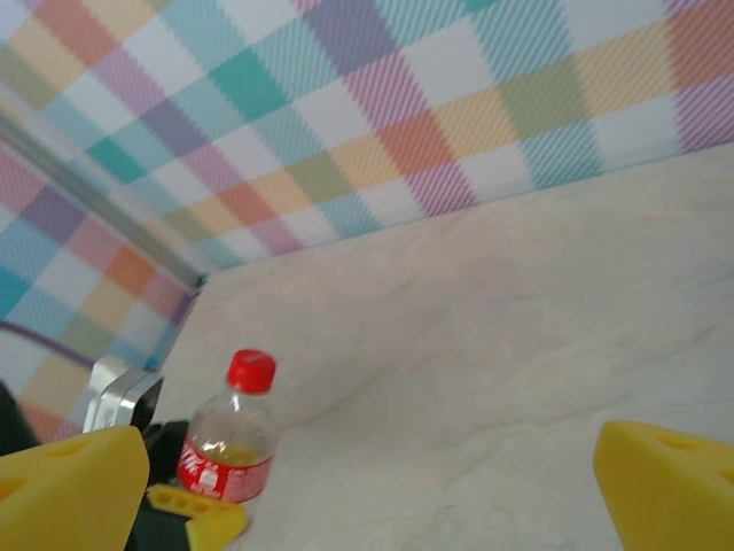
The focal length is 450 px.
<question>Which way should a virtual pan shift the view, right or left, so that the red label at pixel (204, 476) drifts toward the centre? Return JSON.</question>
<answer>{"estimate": "left"}</answer>
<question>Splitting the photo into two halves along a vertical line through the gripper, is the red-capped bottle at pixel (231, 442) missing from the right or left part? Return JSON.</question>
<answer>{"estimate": "right"}</answer>
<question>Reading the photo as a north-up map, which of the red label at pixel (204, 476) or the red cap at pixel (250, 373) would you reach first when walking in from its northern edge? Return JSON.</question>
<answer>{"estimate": "the red cap"}</answer>
